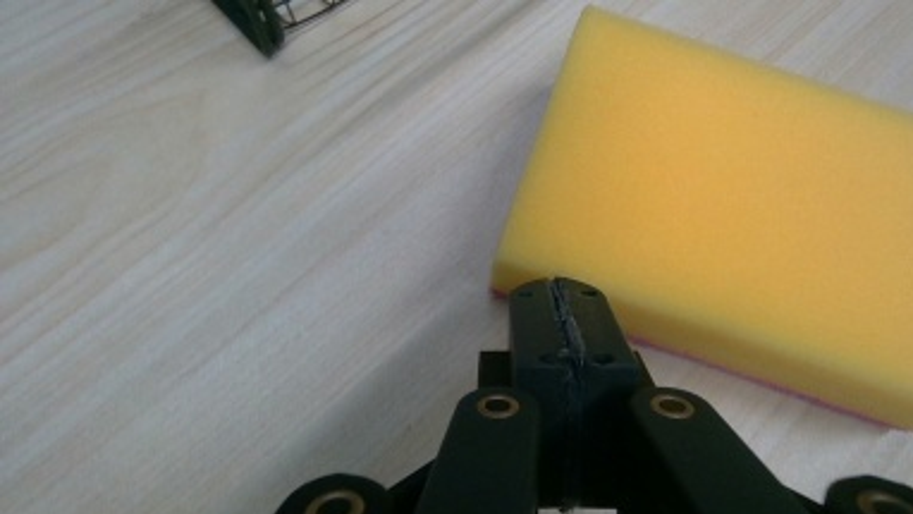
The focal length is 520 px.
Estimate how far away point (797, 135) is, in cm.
12.1
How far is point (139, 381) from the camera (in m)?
0.123
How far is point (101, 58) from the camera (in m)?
0.146
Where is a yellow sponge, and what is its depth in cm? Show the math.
Location: (775, 213)
Edges: (736, 372), (831, 89)
Apparent span = sqrt((831 - 736)**2 + (372 - 89)**2) = 299 px
Physical span ~ 7.2 cm
Depth = focal length * physical span / apparent span = 520 * 7.2 / 299 = 12.5 cm
